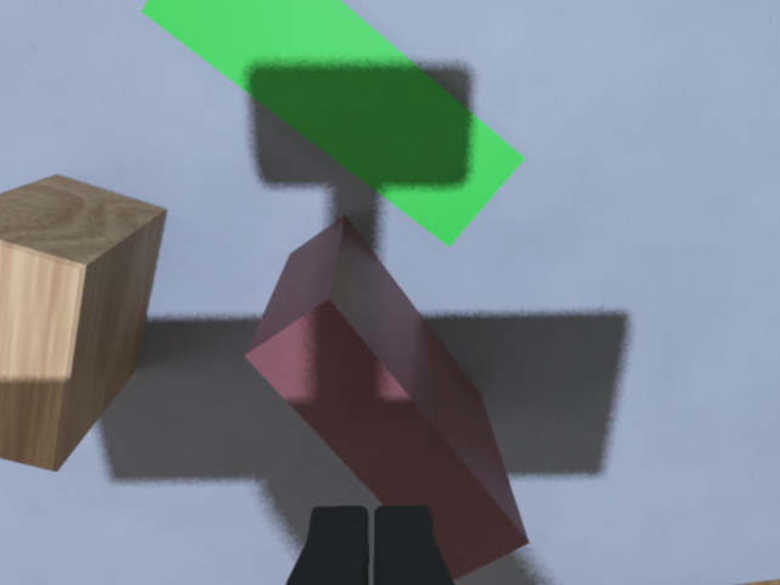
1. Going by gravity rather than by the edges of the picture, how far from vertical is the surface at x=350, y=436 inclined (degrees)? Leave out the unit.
90
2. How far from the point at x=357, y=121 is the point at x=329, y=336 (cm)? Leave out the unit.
6.9
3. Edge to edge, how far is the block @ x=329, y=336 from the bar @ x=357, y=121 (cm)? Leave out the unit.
1.2
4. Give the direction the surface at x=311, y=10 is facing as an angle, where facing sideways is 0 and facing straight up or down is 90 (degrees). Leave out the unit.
90
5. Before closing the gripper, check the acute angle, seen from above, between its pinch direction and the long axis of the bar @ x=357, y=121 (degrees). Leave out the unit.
38
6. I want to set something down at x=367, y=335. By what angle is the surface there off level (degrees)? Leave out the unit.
89
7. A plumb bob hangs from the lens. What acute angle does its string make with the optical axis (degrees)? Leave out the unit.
23
